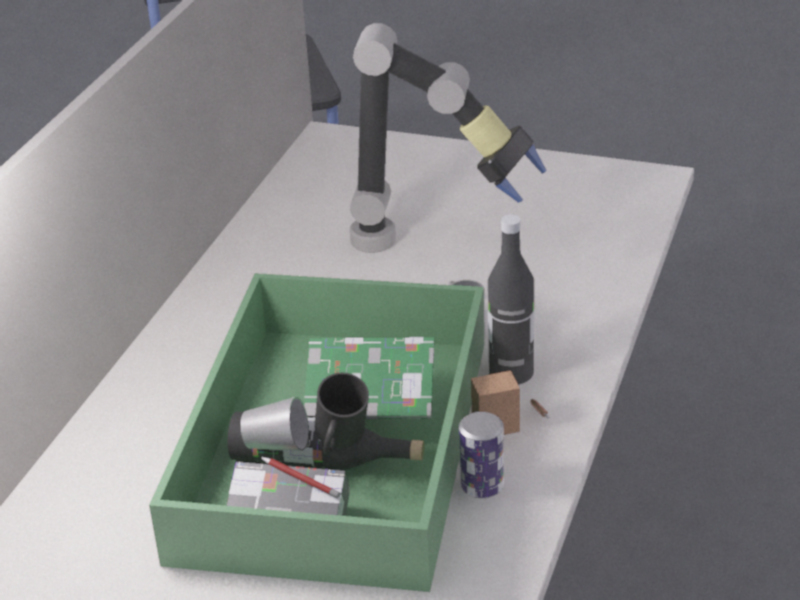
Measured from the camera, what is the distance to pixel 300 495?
7.321 feet

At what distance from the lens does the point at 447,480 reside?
228.1 centimetres

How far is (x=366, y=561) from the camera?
215.8cm

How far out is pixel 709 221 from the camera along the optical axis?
4.14 metres

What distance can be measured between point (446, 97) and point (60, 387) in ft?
2.77

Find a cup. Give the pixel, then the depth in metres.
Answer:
(276, 426), 2.292 metres

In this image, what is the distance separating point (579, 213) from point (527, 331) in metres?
0.56

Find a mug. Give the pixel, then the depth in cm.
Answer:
[341,410], 237.0 cm

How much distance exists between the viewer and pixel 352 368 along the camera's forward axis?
95.94 inches

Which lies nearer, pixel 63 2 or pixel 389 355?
pixel 389 355

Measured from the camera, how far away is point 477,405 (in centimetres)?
241.7

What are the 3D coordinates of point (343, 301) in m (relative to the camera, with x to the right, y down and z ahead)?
(-0.097, 0.003, 2.641)

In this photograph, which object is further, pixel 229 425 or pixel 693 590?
pixel 693 590

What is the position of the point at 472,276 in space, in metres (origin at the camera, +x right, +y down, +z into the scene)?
(0.134, -0.043, 2.833)

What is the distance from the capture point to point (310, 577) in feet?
7.20

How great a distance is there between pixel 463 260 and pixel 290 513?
2.853 ft

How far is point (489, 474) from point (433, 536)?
0.17m

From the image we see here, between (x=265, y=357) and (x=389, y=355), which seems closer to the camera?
(x=389, y=355)

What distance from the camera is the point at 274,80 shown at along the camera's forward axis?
3.14 meters
